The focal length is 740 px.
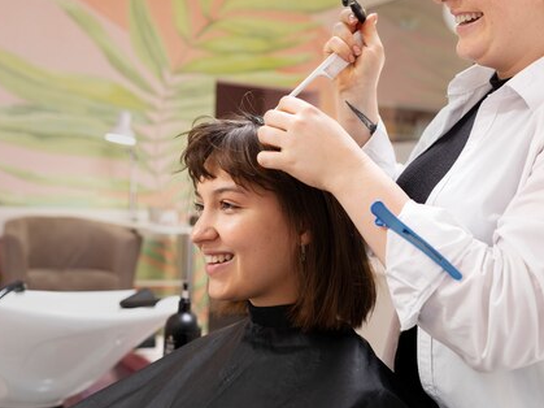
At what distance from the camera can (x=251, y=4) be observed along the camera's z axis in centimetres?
630

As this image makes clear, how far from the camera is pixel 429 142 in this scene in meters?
1.21

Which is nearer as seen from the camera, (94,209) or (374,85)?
(374,85)

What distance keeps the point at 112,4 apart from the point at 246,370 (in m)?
5.01

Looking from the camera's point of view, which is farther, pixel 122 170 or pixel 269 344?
pixel 122 170

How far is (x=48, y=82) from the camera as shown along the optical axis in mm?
5498

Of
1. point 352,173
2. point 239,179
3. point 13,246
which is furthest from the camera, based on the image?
point 13,246

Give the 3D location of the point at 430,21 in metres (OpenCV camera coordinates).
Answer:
(1.35, -1.56, 6.27)

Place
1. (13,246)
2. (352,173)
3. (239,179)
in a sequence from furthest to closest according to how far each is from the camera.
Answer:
(13,246), (239,179), (352,173)

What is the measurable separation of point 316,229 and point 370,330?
0.31 m

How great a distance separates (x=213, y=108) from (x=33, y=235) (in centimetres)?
184

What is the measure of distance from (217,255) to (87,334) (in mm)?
671

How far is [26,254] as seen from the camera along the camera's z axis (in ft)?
17.0

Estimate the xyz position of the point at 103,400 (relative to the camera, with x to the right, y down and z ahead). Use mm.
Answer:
(-305, 355, 1343)

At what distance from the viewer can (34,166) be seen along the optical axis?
548 cm

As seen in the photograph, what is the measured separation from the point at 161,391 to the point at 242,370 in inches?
6.7

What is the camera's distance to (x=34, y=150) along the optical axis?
547 centimetres

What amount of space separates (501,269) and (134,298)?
1348 mm

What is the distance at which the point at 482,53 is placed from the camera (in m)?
0.97

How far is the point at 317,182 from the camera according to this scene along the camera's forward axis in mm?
898

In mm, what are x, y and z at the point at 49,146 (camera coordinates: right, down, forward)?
(-1666, -434, 5516)

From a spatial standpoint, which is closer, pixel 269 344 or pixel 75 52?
pixel 269 344

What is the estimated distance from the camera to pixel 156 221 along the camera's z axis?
5.46m
